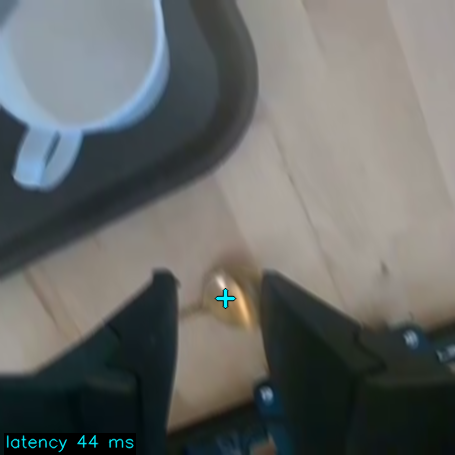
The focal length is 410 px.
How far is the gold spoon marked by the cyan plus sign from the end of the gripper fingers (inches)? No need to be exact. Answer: 8
